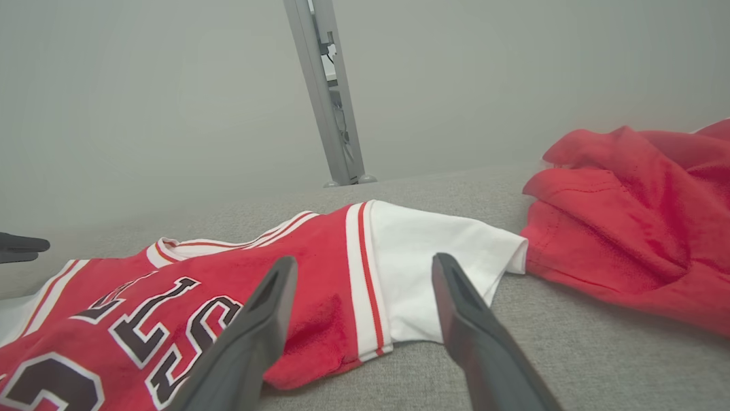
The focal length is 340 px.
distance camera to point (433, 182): 35.2 centimeters
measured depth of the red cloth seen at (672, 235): 18.6 centimeters
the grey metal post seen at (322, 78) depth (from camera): 56.9 centimeters
